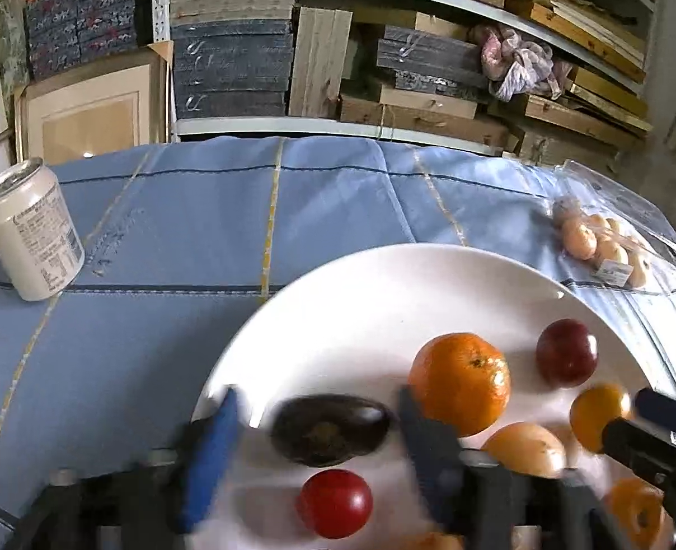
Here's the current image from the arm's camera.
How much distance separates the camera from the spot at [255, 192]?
Its depth is about 29.1 centimeters.
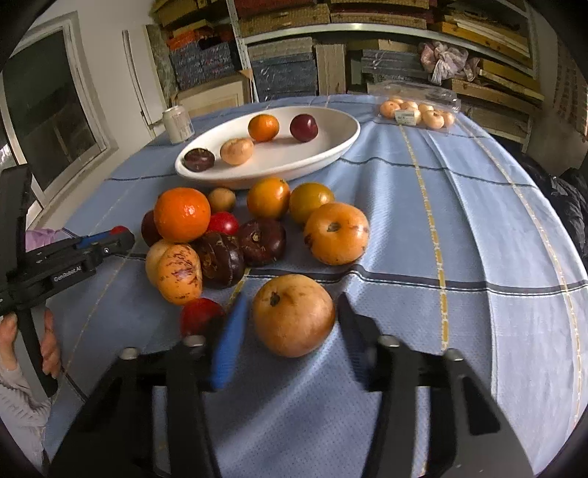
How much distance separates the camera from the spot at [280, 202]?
Its depth is about 17.9 centimeters.
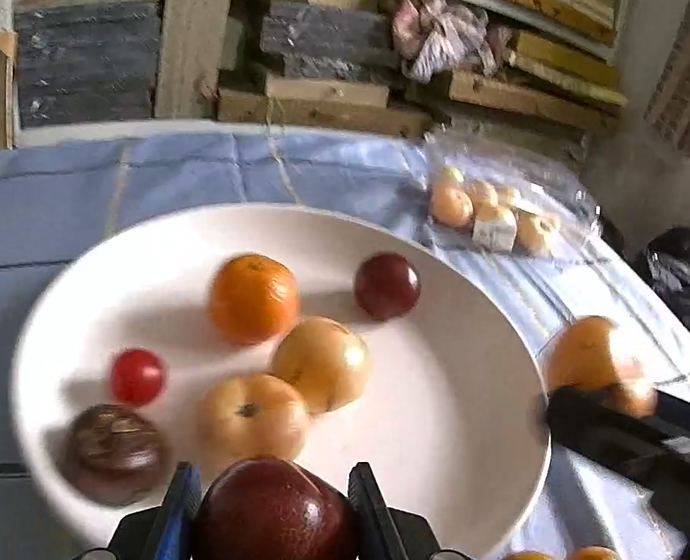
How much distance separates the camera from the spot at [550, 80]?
Its depth is about 122.0 centimeters.
